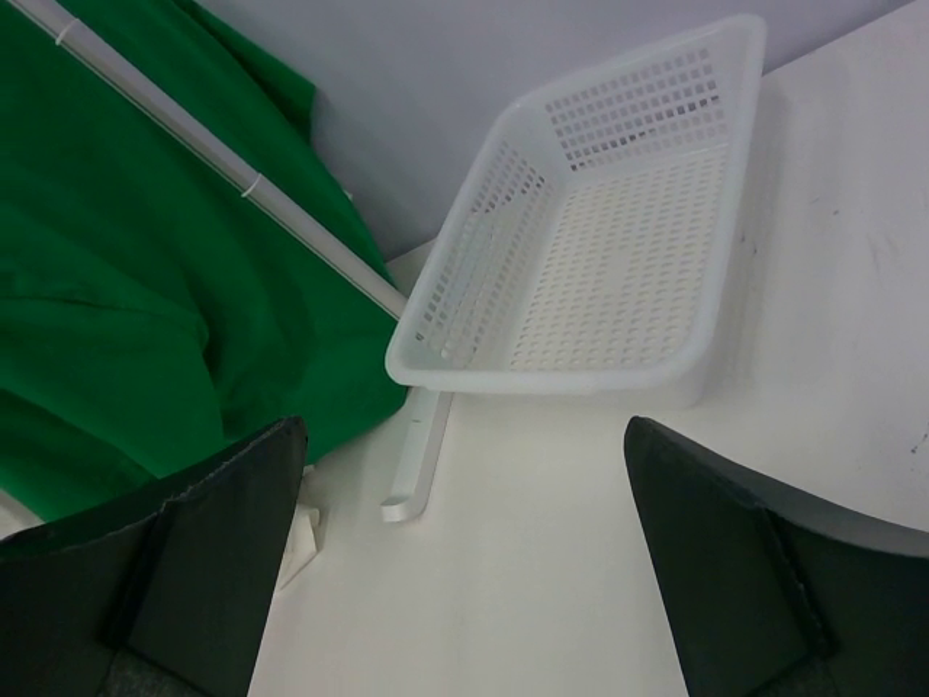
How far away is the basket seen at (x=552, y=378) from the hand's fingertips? 21.1 cm.
